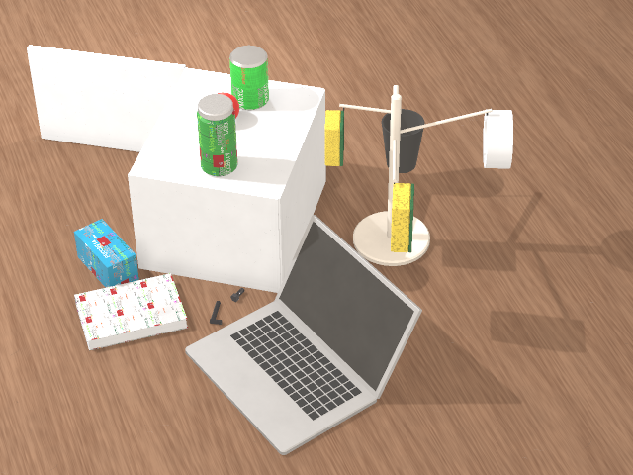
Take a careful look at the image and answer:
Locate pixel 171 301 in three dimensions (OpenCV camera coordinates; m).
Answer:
(-0.280, 0.123, 2.966)

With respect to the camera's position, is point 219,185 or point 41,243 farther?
point 41,243

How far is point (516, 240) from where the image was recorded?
10.245 ft

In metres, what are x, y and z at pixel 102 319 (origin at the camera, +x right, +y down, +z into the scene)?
(-0.408, 0.156, 2.932)

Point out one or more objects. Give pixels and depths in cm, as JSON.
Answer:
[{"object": "laptop", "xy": [312, 343], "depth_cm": 289.7}, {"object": "jar", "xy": [217, 135], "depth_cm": 282.7}]

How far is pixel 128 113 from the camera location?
128.74 inches

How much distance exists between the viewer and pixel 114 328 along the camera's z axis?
291.4 centimetres

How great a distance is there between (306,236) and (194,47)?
34.53 inches

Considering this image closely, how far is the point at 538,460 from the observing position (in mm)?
2703

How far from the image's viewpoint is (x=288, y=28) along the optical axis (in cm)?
368.2

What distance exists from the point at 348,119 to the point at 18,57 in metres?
0.807

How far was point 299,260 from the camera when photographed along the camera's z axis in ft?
9.633

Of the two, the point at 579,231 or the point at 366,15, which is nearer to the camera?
the point at 579,231

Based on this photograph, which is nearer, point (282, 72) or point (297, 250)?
point (297, 250)

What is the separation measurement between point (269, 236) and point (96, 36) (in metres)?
0.986

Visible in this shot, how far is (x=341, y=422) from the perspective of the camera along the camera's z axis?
2768mm

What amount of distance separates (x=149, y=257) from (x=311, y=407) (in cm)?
49.2

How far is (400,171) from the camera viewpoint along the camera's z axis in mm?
3190
